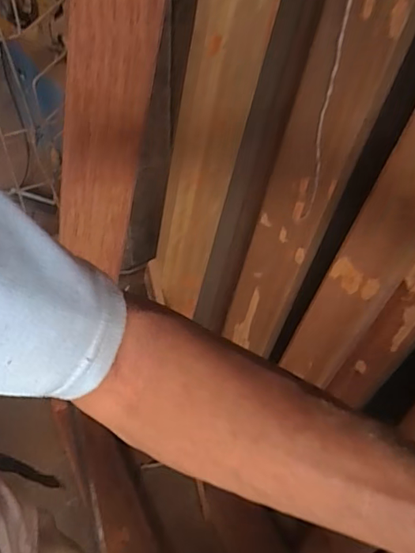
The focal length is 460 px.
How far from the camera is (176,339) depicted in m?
0.263

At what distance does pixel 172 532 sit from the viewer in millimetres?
1164

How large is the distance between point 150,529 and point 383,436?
42.98 inches

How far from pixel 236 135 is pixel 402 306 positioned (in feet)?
1.368

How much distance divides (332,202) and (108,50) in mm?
450

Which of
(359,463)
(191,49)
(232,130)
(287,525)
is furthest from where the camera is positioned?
(287,525)

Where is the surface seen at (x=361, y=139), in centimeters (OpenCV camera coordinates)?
(23.9, -21.6, 74.7)

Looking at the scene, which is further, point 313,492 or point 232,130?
point 232,130

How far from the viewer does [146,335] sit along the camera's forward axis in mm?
262

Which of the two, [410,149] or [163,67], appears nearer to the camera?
[410,149]

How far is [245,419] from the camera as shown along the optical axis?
0.250 meters

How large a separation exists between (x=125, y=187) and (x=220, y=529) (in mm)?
889

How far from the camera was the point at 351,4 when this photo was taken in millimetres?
625

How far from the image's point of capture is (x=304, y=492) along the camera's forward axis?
0.248 m

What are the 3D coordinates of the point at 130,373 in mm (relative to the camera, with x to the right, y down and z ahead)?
(-45, 56, 265)

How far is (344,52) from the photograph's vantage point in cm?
67.9

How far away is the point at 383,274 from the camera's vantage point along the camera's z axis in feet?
2.502

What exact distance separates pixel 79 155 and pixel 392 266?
0.542 m

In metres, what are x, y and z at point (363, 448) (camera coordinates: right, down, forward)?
(0.078, 0.087, 0.244)

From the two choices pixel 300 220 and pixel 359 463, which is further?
pixel 300 220

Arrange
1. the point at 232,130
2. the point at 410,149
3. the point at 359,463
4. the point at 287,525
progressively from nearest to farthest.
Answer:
the point at 359,463, the point at 410,149, the point at 232,130, the point at 287,525

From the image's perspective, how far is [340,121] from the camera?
0.741 meters

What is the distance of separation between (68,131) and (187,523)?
38.79 inches
